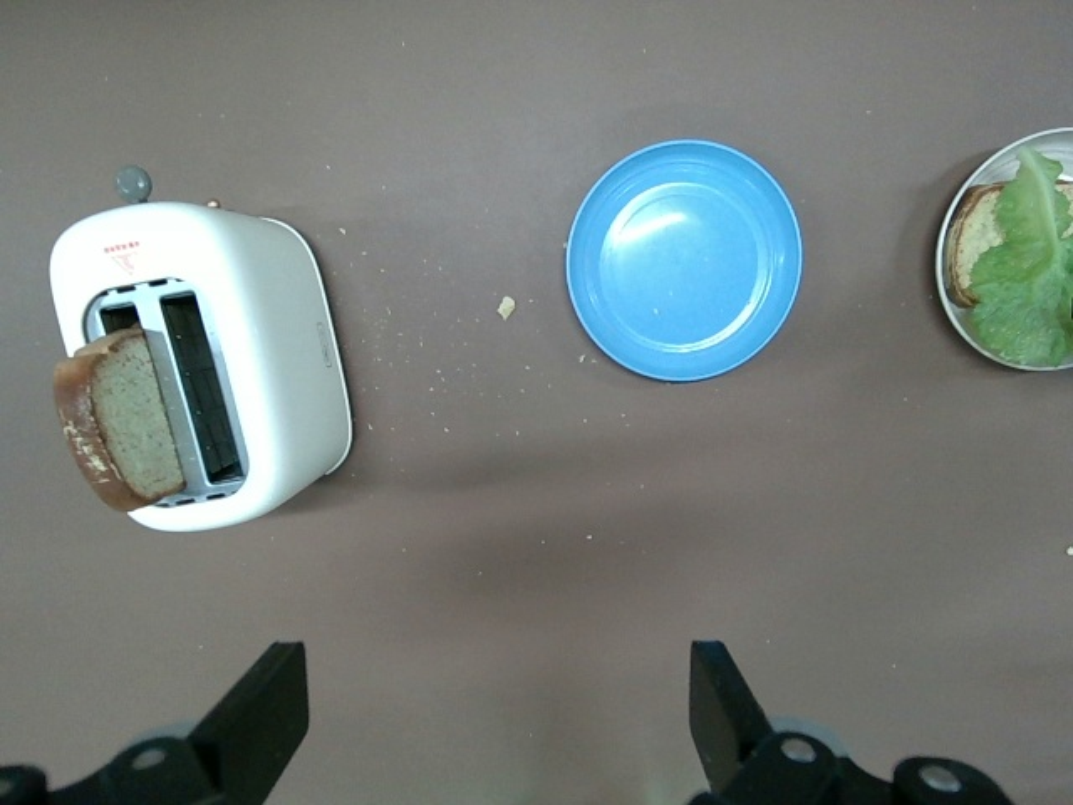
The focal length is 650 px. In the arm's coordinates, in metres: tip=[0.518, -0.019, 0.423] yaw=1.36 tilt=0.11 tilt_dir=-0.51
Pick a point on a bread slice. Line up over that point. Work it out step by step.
Bread slice: at (113, 415)
Where the gripper would land: (546, 384)
Offset right in the picture ≈ -0.251 m
Offset up in the picture ≈ 0.022 m (as if seen from straight overhead; perspective puts the point's pixel below the landing spot)
Picture right, in the arm's axes = (cos(yaw), sin(yaw)) = (cos(1.36), sin(1.36)) = (0.209, 0.978)
Picture up, in the arm's axes = (-sin(yaw), cos(yaw)) = (-0.978, 0.209)
Move = offset right × picture right + offset up × picture up = -0.251 × (0.209, 0.978) + 0.022 × (-0.978, 0.209) = (-0.074, -0.241) m
Target = tip + move = (0.518, -0.019) + (-0.074, -0.241) = (0.444, -0.260) m
Length of the move = √((-0.074)² + (-0.241)²) = 0.252 m
Lined up already (within 0.02 m)? 0.252 ≥ 0.02, so no
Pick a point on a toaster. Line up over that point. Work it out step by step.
Toaster: at (222, 285)
Where the gripper would land: (546, 384)
Offset right in the picture ≈ -0.204 m
Offset up in the picture ≈ 0.095 m
Picture right, in the arm's axes = (cos(yaw), sin(yaw)) = (cos(1.36), sin(1.36)) = (0.209, 0.978)
Picture up, in the arm's axes = (-sin(yaw), cos(yaw)) = (-0.978, 0.209)
Move = offset right × picture right + offset up × picture up = -0.204 × (0.209, 0.978) + 0.095 × (-0.978, 0.209) = (-0.136, -0.180) m
Target = tip + move = (0.518, -0.019) + (-0.136, -0.180) = (0.382, -0.199) m
Length of the move = √((-0.136)² + (-0.180)²) = 0.226 m
Lined up already (within 0.02 m)? 0.226 ≥ 0.02, so no
